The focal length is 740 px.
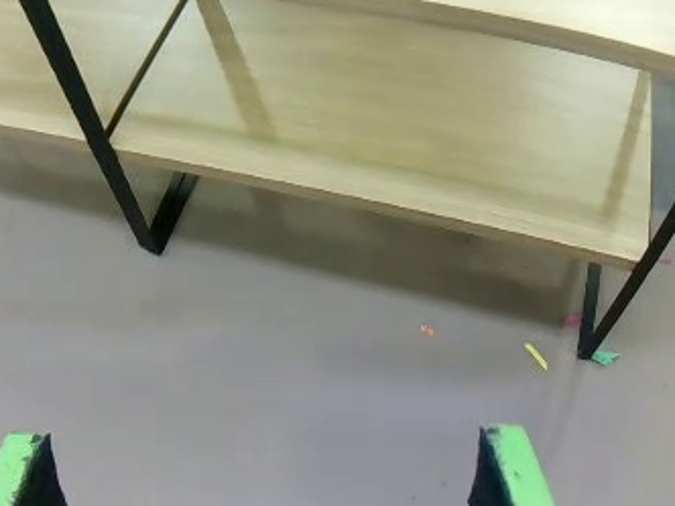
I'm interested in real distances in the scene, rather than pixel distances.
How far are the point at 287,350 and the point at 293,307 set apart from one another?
0.132 feet

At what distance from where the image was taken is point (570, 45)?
34.0 centimetres

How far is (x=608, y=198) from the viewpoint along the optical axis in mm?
496

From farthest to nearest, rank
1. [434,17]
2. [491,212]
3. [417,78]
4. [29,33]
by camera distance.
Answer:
[29,33], [417,78], [491,212], [434,17]

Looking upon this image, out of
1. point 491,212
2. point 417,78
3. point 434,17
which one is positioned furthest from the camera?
point 417,78

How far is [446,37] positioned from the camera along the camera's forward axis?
22.63 inches

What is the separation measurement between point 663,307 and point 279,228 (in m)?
0.364

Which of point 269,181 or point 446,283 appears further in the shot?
point 446,283

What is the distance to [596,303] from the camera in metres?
0.630

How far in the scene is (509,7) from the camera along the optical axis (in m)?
0.339

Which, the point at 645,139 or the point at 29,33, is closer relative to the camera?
the point at 645,139

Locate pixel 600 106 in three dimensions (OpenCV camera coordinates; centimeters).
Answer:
(20.4, -11.1, 53.6)

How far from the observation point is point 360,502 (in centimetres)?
55.8

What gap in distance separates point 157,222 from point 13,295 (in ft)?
0.518

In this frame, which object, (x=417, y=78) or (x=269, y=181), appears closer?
(x=269, y=181)

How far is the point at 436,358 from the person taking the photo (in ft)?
2.017

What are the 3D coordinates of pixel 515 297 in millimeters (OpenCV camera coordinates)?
(158, 39, 640)

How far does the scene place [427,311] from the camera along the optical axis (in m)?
0.636

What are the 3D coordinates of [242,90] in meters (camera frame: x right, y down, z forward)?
(-0.072, -0.126, 0.555)

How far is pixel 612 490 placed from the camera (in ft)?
1.815

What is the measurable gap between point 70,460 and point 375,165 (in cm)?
35.1

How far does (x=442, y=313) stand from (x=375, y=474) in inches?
5.98

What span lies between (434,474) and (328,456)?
86 millimetres
